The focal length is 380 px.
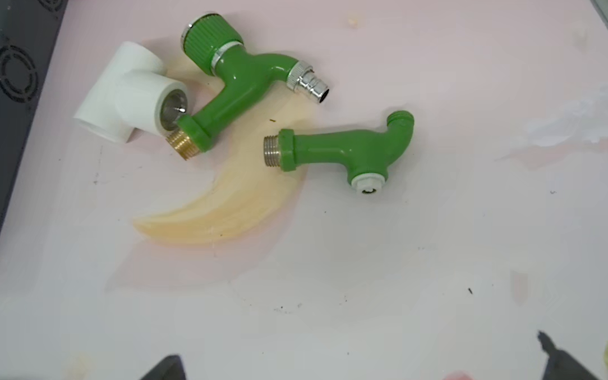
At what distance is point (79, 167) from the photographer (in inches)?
11.57

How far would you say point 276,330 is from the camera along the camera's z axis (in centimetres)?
24.1

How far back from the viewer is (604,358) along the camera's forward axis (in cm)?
21.2

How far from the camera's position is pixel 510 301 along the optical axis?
9.00 inches

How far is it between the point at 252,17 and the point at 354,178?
17.1cm

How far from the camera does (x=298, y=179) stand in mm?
272

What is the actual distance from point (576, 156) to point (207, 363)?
0.284 meters

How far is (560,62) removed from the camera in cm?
28.1

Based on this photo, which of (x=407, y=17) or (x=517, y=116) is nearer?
(x=517, y=116)

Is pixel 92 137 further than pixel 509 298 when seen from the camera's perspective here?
Yes

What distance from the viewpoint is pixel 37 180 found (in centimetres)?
29.4

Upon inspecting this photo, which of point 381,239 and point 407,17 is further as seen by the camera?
point 407,17

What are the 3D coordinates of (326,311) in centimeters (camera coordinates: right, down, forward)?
(1.6, 7.0, 24.1)

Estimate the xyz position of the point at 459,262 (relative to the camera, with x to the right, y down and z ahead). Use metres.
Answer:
(0.104, 0.045, 0.240)

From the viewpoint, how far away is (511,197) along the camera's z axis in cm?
24.9

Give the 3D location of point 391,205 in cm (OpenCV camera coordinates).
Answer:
(6.2, 0.9, 25.8)

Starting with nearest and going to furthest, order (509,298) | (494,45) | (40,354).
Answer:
(509,298), (40,354), (494,45)

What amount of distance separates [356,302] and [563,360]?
162 millimetres

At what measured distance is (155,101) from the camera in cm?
26.2

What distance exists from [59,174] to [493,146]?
1.025ft

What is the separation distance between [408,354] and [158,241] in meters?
0.173

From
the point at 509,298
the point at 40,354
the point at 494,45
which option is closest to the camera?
the point at 509,298

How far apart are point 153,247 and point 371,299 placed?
0.145 m
